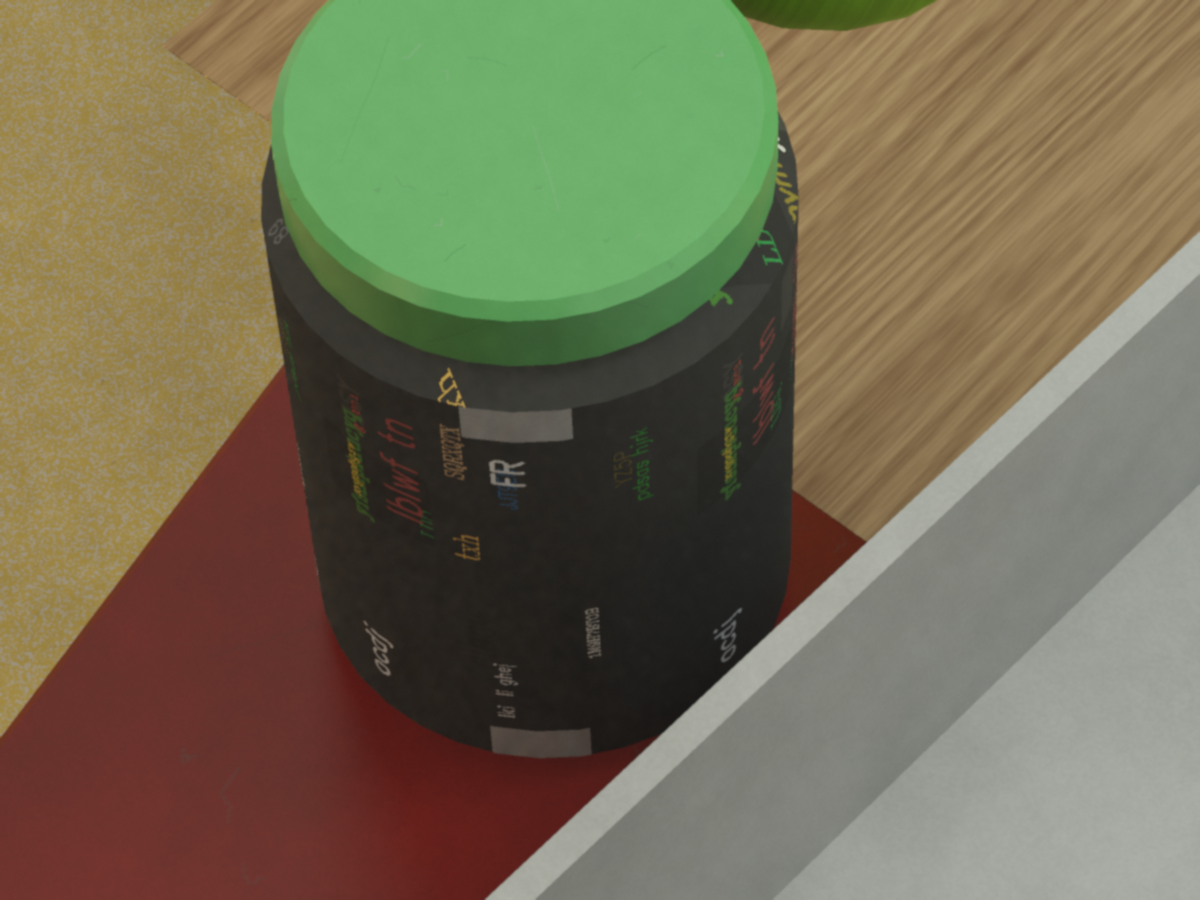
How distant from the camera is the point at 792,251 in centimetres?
60.6

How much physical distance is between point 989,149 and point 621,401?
0.178 meters

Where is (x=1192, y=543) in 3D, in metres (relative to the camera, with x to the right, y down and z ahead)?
(0.101, 0.016, 0.693)

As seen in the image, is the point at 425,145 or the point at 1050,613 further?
the point at 1050,613

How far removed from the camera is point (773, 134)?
23.22 inches

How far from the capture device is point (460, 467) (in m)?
0.601

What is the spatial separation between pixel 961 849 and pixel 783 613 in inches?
2.16

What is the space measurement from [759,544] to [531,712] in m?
0.046

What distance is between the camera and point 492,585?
0.627m

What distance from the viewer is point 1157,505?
68.9cm

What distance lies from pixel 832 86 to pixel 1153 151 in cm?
6.0

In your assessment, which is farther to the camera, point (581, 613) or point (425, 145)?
point (581, 613)

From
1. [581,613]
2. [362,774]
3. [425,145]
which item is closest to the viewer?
[425,145]

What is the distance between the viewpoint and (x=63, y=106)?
1608 millimetres

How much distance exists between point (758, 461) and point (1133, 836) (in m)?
0.093

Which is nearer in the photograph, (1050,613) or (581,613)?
(581,613)

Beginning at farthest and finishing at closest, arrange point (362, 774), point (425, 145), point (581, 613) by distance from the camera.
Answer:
point (362, 774)
point (581, 613)
point (425, 145)

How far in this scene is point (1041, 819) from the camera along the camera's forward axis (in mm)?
665

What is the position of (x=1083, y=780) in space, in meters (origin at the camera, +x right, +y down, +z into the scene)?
(0.079, 0.054, 0.668)

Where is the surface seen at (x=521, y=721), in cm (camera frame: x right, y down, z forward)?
(-1.3, 4.4, 66.1)

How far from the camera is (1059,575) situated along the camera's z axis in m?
0.671

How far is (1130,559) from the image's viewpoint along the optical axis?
69.2 cm

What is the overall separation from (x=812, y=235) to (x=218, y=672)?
136 mm
